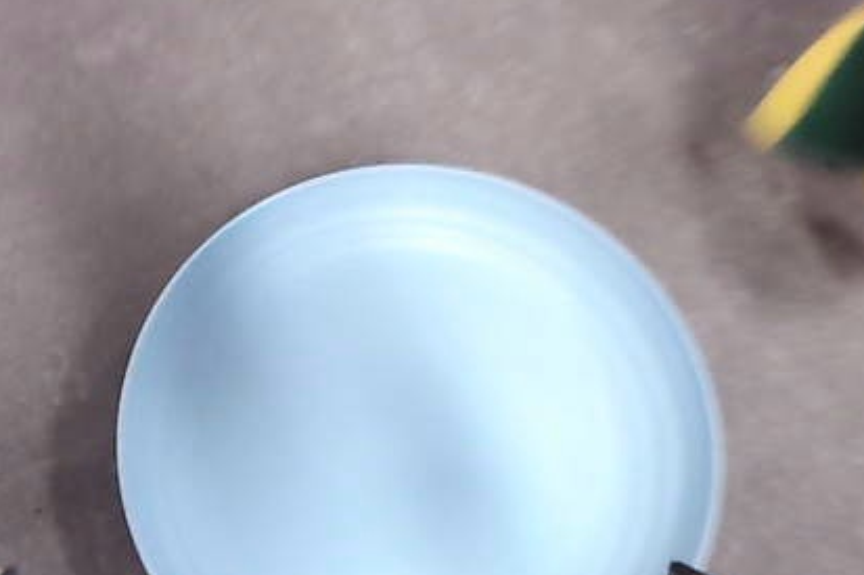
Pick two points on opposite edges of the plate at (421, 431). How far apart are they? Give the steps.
True span ~ 20.2 cm
Opposite edges: (118, 454), (720, 454)
Apparent span = 720 - 118 = 602 px
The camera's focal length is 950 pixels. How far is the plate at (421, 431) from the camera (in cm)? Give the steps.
Distance = focal length * true span / apparent span = 950 * 20.2 / 602 = 31.9 cm
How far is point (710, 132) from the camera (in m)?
0.396
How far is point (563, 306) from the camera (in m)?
0.355
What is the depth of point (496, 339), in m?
0.352
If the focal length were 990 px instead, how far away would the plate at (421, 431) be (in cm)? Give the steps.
Distance = focal length * true span / apparent span = 990 * 20.2 / 602 = 33.2 cm
